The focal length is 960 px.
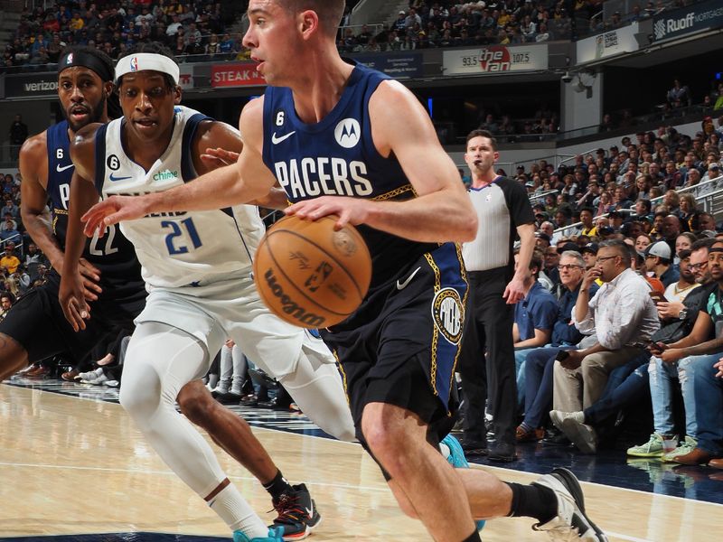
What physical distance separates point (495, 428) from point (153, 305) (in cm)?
287

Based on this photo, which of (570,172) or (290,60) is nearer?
(290,60)

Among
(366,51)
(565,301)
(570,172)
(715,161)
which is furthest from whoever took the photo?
(366,51)

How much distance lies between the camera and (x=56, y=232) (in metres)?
4.61

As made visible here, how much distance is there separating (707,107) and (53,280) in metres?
18.8

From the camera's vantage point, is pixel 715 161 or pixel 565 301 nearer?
pixel 565 301

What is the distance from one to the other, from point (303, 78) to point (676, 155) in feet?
49.8

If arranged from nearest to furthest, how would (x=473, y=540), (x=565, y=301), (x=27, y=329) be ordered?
1. (x=473, y=540)
2. (x=27, y=329)
3. (x=565, y=301)

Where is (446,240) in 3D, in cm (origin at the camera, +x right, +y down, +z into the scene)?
(21, -8, 241)

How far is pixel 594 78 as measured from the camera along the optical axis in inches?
1001

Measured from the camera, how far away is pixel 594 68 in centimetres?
2520

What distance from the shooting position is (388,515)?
4.35 metres

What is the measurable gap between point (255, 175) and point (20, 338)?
1615 millimetres

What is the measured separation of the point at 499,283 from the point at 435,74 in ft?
69.1

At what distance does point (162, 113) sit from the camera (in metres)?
3.85

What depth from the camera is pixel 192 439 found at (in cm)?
345

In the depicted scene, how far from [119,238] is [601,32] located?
21.3 meters

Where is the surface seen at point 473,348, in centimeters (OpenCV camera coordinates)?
(72, 50, 620)

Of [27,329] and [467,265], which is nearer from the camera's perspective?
[27,329]

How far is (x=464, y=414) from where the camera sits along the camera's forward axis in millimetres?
6527

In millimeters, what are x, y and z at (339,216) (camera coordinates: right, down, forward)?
(-50, -124, 2180)

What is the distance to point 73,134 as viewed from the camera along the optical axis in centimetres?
451

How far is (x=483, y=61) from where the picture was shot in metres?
25.8
